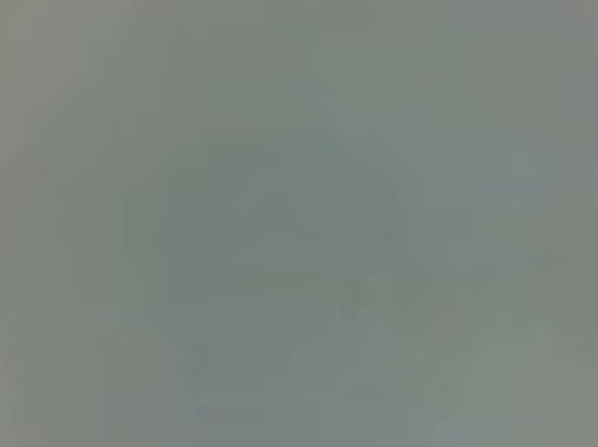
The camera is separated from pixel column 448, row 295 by 0.420 m.
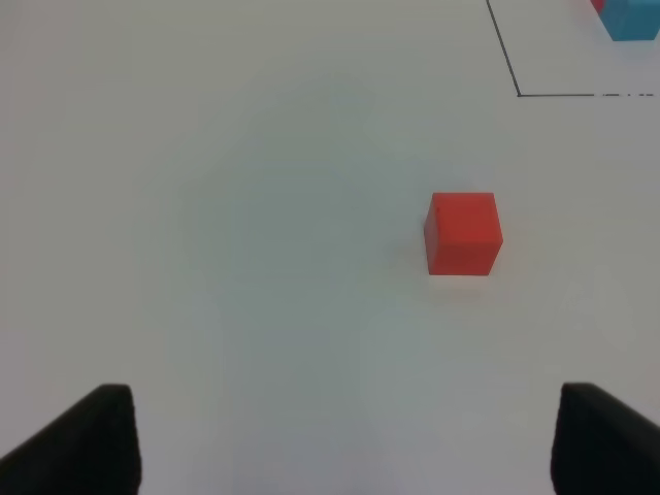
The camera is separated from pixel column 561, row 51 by 0.565 m.
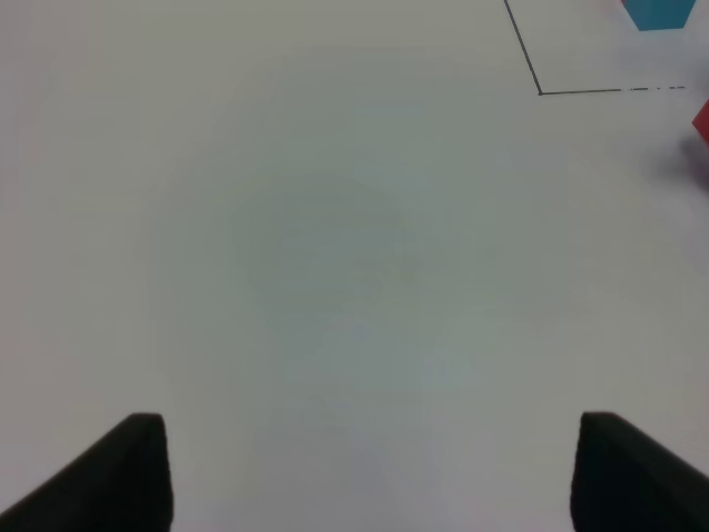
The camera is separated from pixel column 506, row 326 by 0.402 m.
